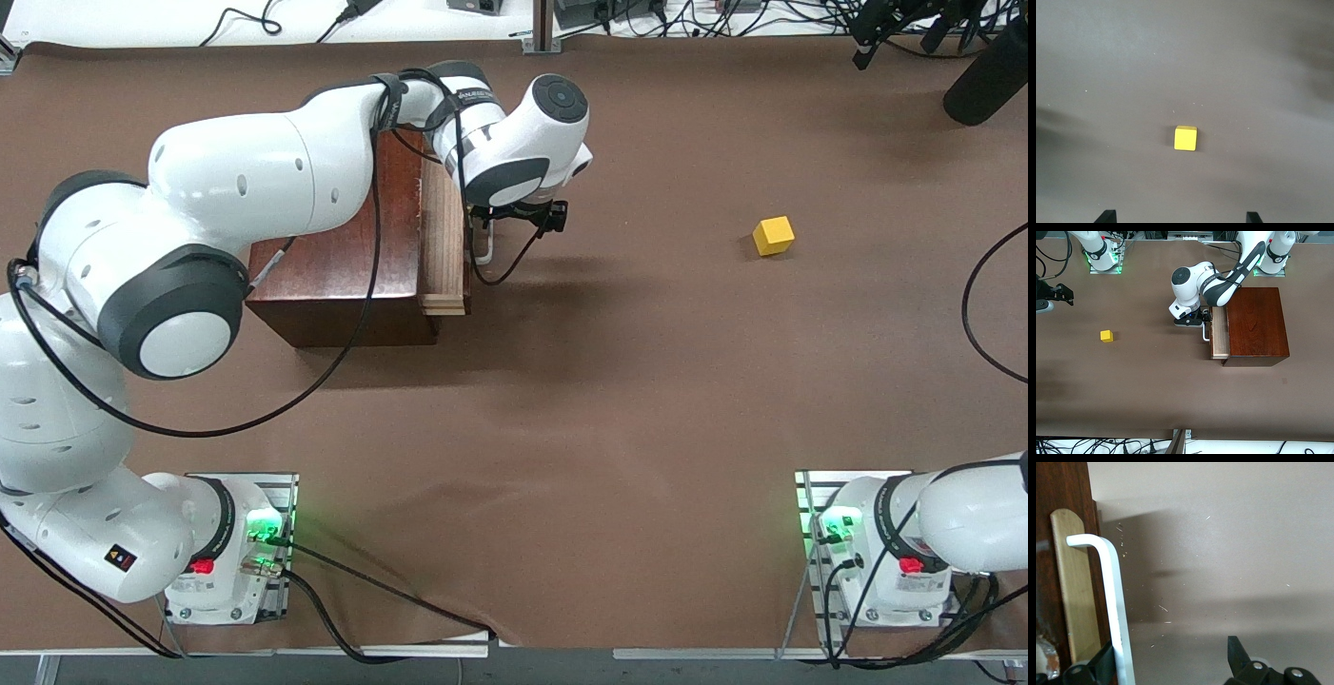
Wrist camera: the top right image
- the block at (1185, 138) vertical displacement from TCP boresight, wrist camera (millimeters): 15 up
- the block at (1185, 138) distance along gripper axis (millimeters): 357
